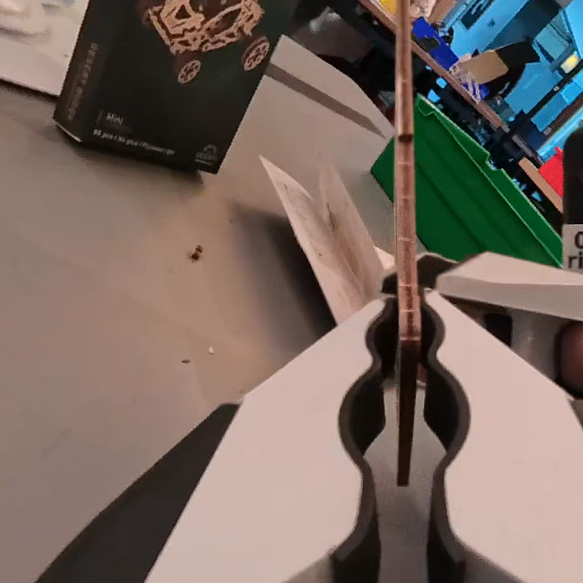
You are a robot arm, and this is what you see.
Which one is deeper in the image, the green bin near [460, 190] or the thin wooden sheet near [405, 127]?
The green bin
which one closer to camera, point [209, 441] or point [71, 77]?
Point [209, 441]
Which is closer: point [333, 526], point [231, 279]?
Point [333, 526]
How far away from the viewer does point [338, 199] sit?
402 millimeters
